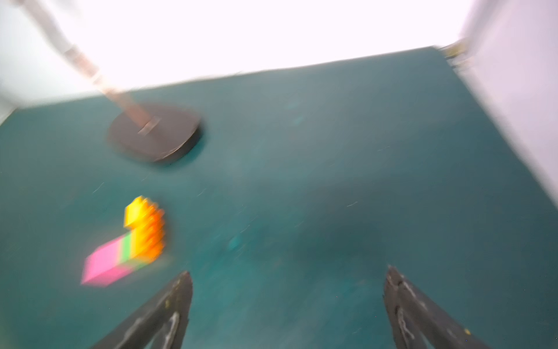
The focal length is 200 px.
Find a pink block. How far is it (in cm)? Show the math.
Location: (103, 270)
Opposite edges: (96, 249), (112, 282)
Apparent size = sqrt((112 - 96)**2 + (282 - 249)**2) = 37 px
True size ~ 5.2 cm
Depth = focal length * true size / apparent size = 200 * 5.2 / 37 = 28.1 cm
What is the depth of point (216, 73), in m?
0.503
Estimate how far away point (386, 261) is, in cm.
22.8
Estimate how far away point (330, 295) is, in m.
0.218
